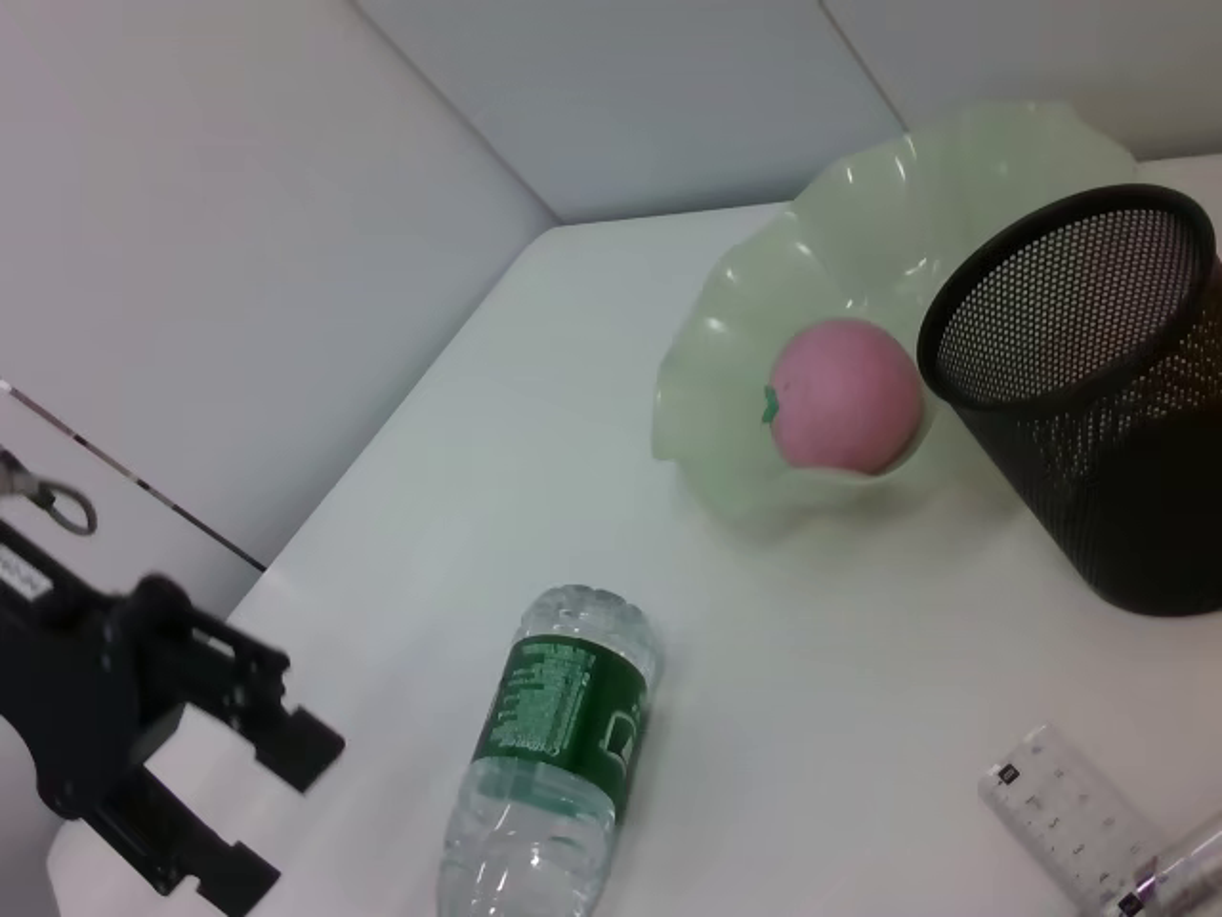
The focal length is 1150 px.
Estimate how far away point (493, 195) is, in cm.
93.2
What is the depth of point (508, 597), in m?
0.618
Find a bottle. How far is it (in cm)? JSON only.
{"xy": [537, 816], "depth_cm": 41.3}
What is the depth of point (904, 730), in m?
0.392
